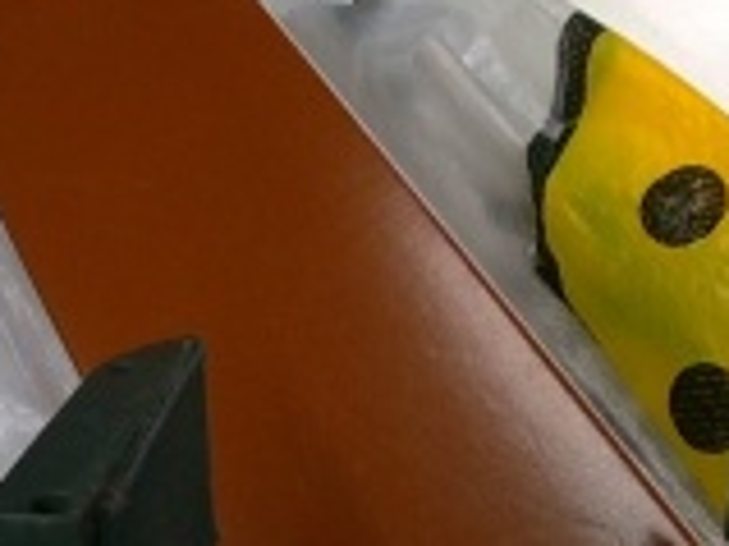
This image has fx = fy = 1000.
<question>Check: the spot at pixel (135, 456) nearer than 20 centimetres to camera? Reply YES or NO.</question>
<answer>YES</answer>
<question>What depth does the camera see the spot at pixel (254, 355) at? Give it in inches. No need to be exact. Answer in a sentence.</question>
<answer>Looking through the camera, the spot at pixel (254, 355) is about 5 inches away.</answer>
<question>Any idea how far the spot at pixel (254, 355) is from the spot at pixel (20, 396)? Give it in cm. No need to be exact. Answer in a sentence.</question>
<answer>Measured point to point, the spot at pixel (254, 355) and the spot at pixel (20, 396) are 7 centimetres apart.</answer>
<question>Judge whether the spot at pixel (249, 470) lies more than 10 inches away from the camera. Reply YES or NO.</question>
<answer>NO</answer>
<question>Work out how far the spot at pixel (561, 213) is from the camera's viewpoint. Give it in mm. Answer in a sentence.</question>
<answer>The depth of the spot at pixel (561, 213) is 140 millimetres.</answer>
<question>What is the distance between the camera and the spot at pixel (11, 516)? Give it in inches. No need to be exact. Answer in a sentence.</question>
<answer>From where the picture was taken, the spot at pixel (11, 516) is about 3 inches away.</answer>
